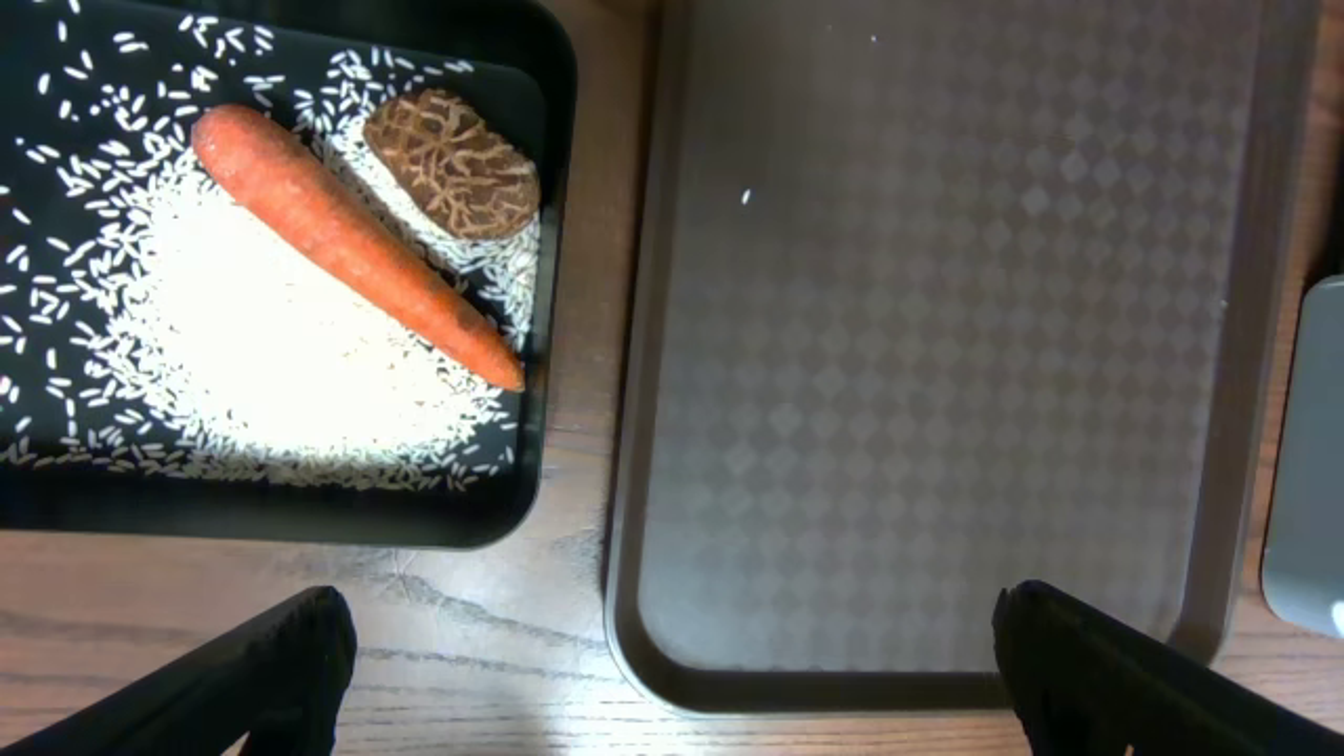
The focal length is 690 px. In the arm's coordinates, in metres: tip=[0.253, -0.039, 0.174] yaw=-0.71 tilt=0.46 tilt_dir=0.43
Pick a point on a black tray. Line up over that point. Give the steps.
Black tray: pixel (500, 34)
Going straight down, the gripper lands at: (582, 443)
Offset right in the image ≈ -0.032 m
Offset up in the image ≈ 0.152 m
Image right, in the arm's axes = (cos(yaw), sin(yaw)) = (cos(-0.71), sin(-0.71)) = (0.758, -0.652)
Image up, in the arm's axes = (-sin(yaw), cos(yaw)) = (0.652, 0.758)
Move = offset right × image right + offset up × image up = -0.032 × (0.758, -0.652) + 0.152 × (0.652, 0.758) = (0.075, 0.136) m
New position = tip + move = (0.253, -0.039) + (0.075, 0.136) = (0.328, 0.097) m
Length of the move = √(0.075² + 0.136²) = 0.155 m
Lined up to begin with (within 0.02 m)? 0.155 ≥ 0.02, so no
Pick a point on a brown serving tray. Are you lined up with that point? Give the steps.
Brown serving tray: pixel (962, 255)
Going straight down, the gripper lands at: (582, 443)
Offset right in the image ≈ 0.165 m
Offset up in the image ≈ 0.080 m
Image right, in the arm's axes = (cos(yaw), sin(yaw)) = (cos(-0.71), sin(-0.71)) = (0.758, -0.652)
Image up, in the arm's axes = (-sin(yaw), cos(yaw)) = (0.652, 0.758)
Move = offset right × image right + offset up × image up = 0.165 × (0.758, -0.652) + 0.080 × (0.652, 0.758) = (0.177, -0.047) m
New position = tip + move = (0.253, -0.039) + (0.177, -0.047) = (0.430, -0.086) m
Length of the move = √(0.177² + (-0.047)²) = 0.183 m
Lined up (within 0.02 m)? 0.183 ≥ 0.02, so no
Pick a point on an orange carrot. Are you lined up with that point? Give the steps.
Orange carrot: pixel (267, 171)
Going straight down, the gripper lands at: (582, 443)
Offset right in the image ≈ -0.105 m
Offset up in the image ≈ 0.096 m
Image right, in the arm's axes = (cos(yaw), sin(yaw)) = (cos(-0.71), sin(-0.71)) = (0.758, -0.652)
Image up, in the arm's axes = (-sin(yaw), cos(yaw)) = (0.652, 0.758)
Move = offset right × image right + offset up × image up = -0.105 × (0.758, -0.652) + 0.096 × (0.652, 0.758) = (-0.017, 0.141) m
New position = tip + move = (0.253, -0.039) + (-0.017, 0.141) = (0.236, 0.102) m
Length of the move = √((-0.017)² + 0.141²) = 0.142 m
Lined up (within 0.02 m)? 0.142 ≥ 0.02, so no
